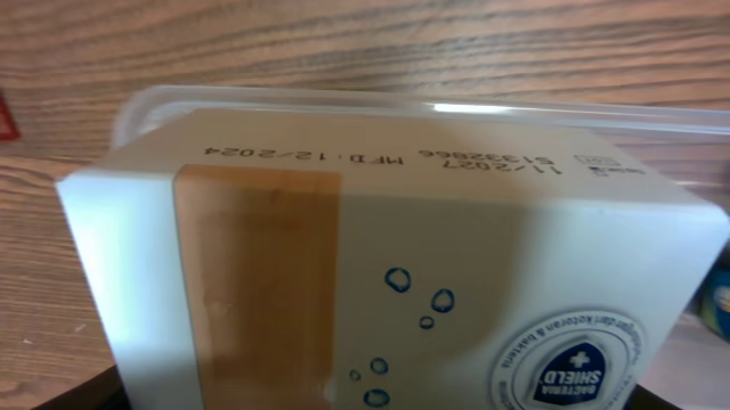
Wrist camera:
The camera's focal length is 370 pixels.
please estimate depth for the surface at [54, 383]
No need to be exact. 10 in
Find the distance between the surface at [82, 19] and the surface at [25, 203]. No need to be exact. 5 in
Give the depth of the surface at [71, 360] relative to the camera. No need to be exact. 10 in
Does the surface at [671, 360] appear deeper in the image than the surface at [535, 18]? yes
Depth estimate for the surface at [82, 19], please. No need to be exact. 8 in
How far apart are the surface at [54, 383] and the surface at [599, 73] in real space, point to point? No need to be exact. 16 in
